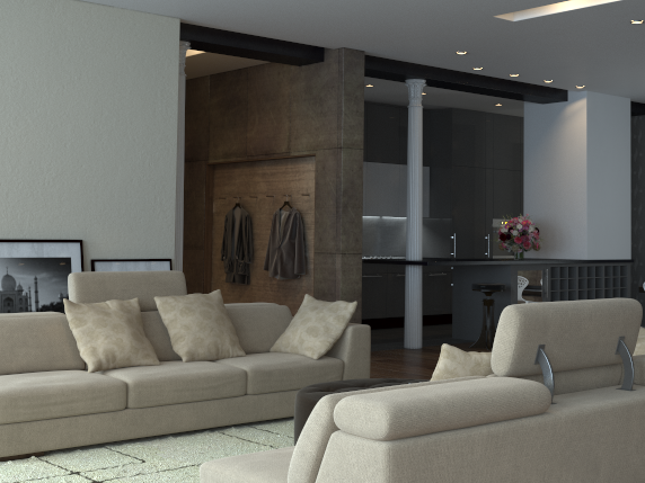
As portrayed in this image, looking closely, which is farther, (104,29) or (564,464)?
(104,29)

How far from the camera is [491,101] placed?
1306 cm

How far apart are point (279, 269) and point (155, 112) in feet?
8.31

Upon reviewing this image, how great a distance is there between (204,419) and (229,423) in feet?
0.61

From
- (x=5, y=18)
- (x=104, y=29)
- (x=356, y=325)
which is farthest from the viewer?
(x=104, y=29)

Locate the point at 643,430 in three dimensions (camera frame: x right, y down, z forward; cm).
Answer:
(119, 70, 370)

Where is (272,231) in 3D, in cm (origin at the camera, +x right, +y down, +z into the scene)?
(-51, -11, 1031)

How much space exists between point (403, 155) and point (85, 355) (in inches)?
328

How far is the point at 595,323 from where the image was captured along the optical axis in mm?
3787

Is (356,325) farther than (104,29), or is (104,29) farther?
(104,29)

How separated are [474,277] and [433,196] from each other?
2.63 meters

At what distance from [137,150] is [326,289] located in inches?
97.0

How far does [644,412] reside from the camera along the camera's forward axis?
3.70 meters

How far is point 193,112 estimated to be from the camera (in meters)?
11.6

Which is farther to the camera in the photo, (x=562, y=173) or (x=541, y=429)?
(x=562, y=173)

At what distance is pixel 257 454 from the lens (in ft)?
12.2

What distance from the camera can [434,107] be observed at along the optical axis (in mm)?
13748

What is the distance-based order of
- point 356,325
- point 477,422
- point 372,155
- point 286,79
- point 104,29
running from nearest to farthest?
point 477,422 < point 356,325 < point 104,29 < point 286,79 < point 372,155

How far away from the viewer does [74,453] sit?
5487 millimetres

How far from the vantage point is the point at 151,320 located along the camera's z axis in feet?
21.2

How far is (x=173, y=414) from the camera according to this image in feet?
19.2

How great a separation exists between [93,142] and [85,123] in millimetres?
160

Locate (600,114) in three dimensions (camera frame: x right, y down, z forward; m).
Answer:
(3.43, -1.57, 12.09)
